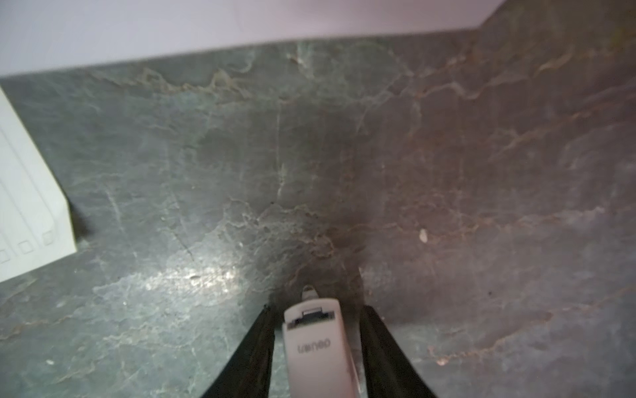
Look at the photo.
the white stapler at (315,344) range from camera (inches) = 3.0
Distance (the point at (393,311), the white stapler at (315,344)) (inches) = 1.8
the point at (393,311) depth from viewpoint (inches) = 4.0
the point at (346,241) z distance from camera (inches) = 3.7
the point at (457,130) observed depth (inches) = 3.4
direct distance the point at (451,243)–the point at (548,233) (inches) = 1.8
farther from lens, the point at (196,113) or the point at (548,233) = point at (548,233)
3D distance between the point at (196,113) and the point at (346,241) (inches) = 2.9
